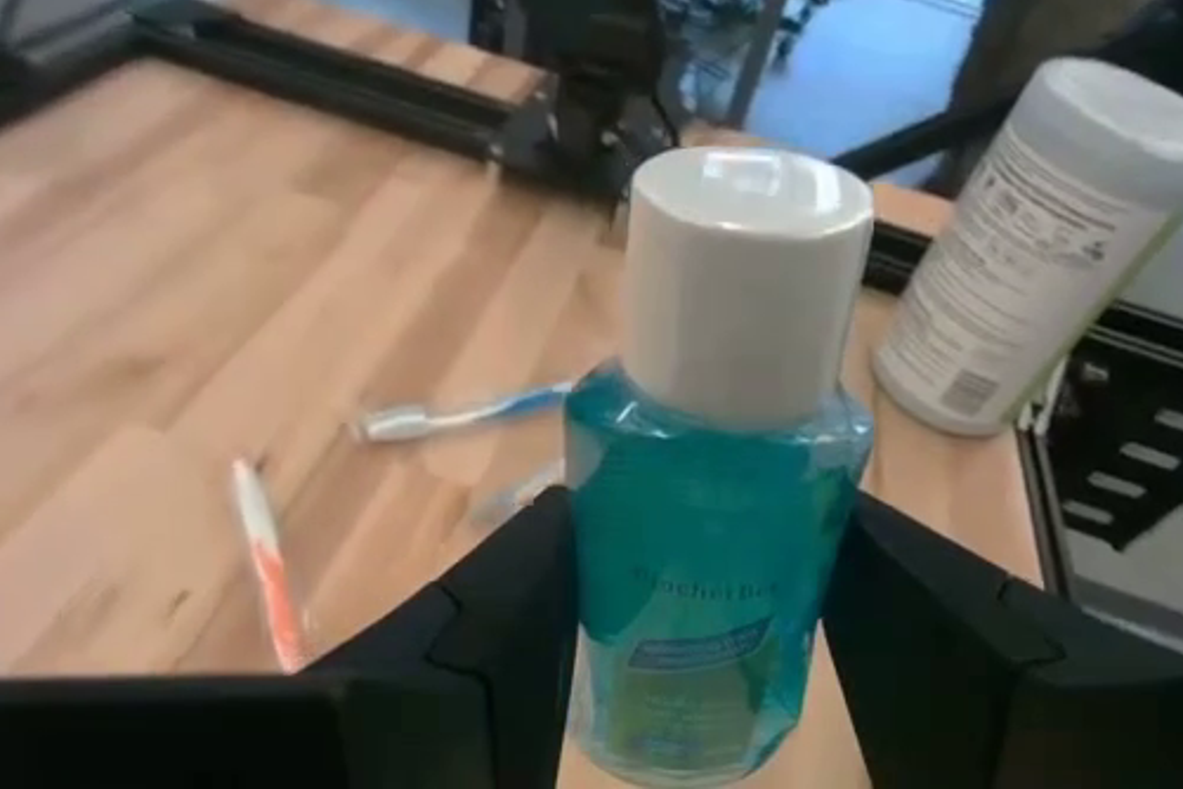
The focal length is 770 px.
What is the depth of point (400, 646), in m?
0.061
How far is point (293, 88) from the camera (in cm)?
61.3
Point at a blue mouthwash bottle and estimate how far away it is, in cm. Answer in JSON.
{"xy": [719, 435], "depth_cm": 7.7}
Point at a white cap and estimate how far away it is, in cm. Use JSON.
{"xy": [752, 218], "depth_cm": 6.8}
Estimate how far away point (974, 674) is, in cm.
6.4
